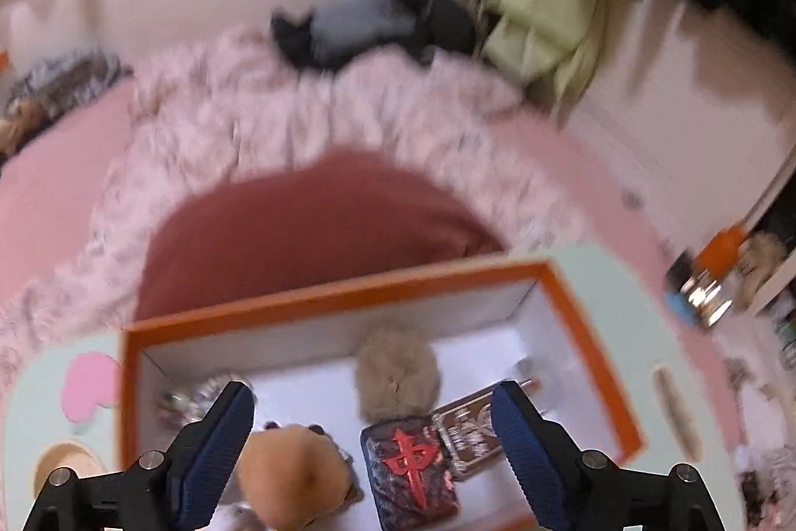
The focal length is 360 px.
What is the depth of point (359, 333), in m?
0.189
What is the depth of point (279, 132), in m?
0.427
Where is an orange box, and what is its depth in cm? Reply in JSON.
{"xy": [592, 355], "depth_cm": 15.4}
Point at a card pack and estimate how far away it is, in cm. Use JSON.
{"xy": [467, 433], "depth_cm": 16.5}
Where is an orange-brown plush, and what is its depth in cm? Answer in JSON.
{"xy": [293, 477], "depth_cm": 13.4}
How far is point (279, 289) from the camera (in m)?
0.212
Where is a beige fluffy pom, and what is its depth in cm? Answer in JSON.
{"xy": [398, 378], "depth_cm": 17.4}
